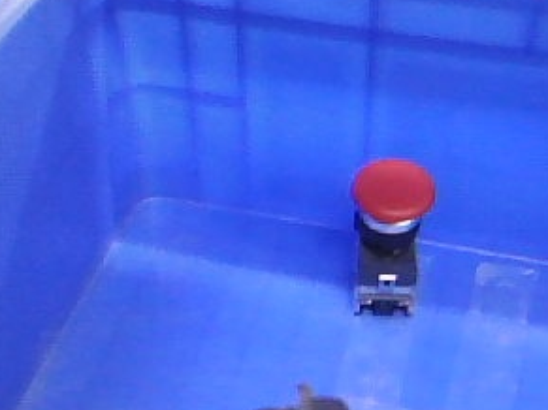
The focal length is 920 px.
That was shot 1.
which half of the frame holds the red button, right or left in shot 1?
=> right
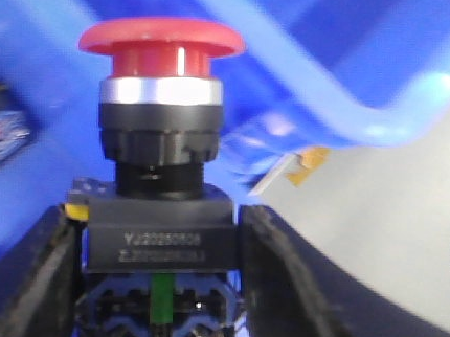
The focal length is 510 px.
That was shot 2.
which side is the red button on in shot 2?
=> left
